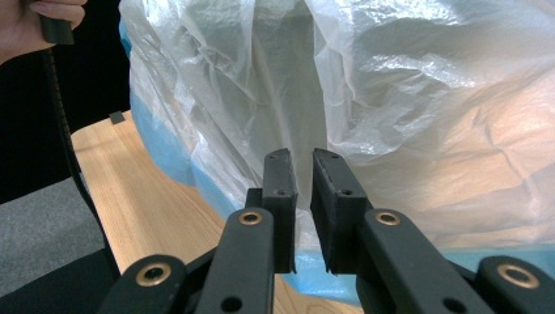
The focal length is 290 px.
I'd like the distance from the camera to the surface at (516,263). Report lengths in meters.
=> Roughly 0.060 m.
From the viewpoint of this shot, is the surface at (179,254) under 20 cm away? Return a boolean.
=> False
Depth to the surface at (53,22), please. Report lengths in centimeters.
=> Approximately 27.6 cm.
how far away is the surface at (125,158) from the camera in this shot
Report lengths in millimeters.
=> That's 387 mm.
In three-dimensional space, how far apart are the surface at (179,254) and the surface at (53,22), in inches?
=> It comes to 10.1 in.
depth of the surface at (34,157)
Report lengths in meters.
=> The depth is 1.178 m.
